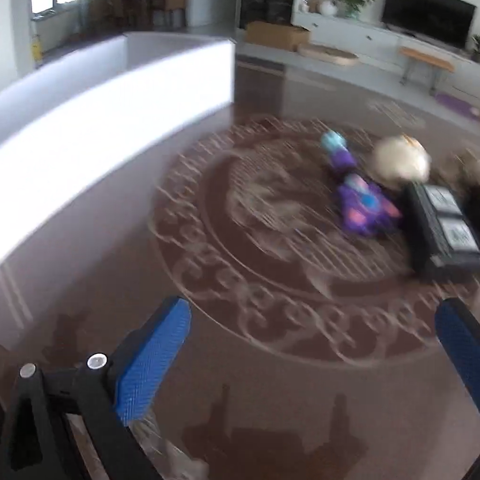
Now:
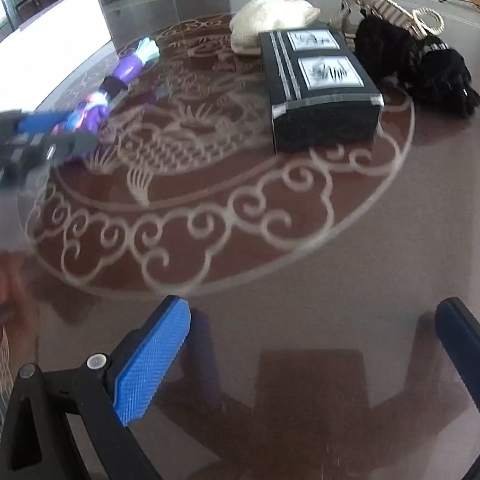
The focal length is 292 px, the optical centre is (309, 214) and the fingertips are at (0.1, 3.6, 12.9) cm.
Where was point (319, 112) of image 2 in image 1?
[455, 266]
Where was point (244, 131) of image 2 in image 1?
[395, 259]
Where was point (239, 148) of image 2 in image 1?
[395, 272]
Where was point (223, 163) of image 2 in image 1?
[385, 281]
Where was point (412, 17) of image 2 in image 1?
out of view
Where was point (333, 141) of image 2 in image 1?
[446, 277]
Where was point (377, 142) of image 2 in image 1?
[471, 282]
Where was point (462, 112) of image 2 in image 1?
out of view
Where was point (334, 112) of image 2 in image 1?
[461, 267]
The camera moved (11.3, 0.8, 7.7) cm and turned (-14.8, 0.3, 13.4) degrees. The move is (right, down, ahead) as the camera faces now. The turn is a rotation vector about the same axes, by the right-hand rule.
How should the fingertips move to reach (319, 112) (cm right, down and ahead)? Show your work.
Same point in image 1: (455, 266)
Lens distortion: too large to triangulate
Estimated depth ≈ 13.8 cm
Right of the camera ≈ 0.5 cm
Down from the camera ≈ -5.0 cm
Offset = (right, down, depth) − fingertips = (0.5, -5.0, 13.8) − (0.1, 3.6, 12.9) = (0.4, -8.6, 0.9) cm
Is that point where the fingertips would close? no
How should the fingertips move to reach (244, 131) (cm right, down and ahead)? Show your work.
Same point in image 1: (395, 259)
Lens distortion: small
Without the rotation = (395, 259) rotated by (14.8, -0.3, -13.4) degrees = (393, 163)
Disparity in x = 393 − 244 = 149 px
Pixels from centre = 393 − 309 = 84 px
Depth = (focal length × move right − pixels from centre × move ahead) / disparity = (292 × 11.3 − 84 × 7.7) / 149 = (3299.6 − 646.8) / 149 = 2652.8 / 149 = 17.8 cm
Right of the camera ≈ -4.2 cm
Down from the camera ≈ -5.3 cm
Offset = (right, down, depth) − fingertips = (-4.2, -5.3, 17.8) − (0.1, 3.6, 12.9) = (-4.3, -8.9, 4.9) cm
Is that point where the fingertips would close? no
